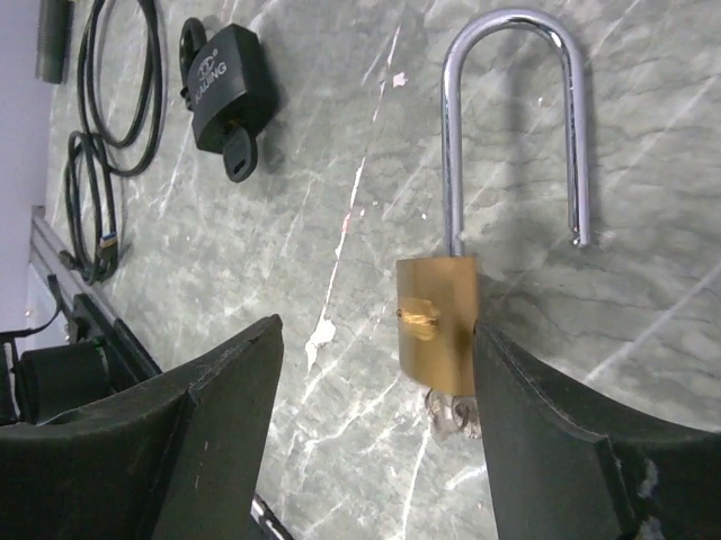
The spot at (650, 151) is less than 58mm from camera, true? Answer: no
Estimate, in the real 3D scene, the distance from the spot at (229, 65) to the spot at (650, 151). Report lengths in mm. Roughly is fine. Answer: about 208mm
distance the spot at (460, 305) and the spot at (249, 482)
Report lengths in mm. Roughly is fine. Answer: about 82mm
